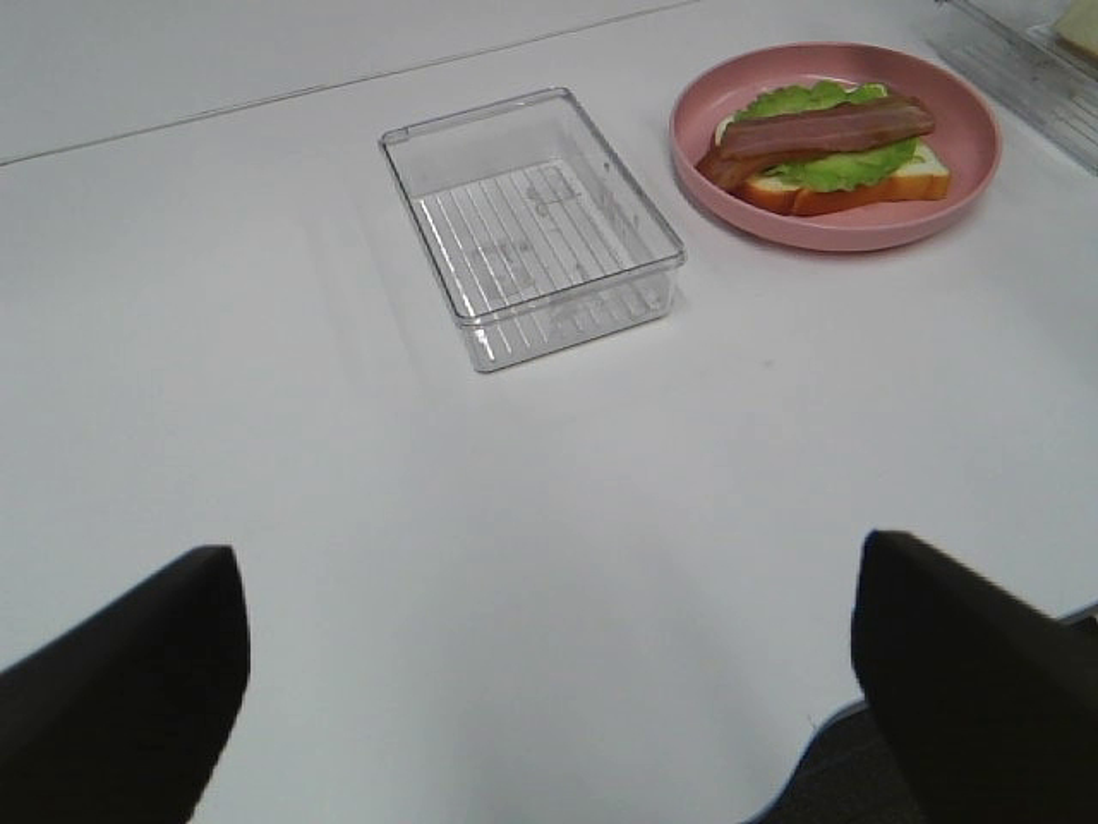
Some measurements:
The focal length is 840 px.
**Suppose someone pokes the plate at [966, 141] so it slides right in the picture; does it go away from the centre or toward the centre of the frame?
[a] away from the centre [b] toward the centre**
[a] away from the centre

**Suppose the image is mirrored so that its left and right trade places. Is the plate at [966, 141] then on the left or right side?
[a] right [b] left**
[b] left

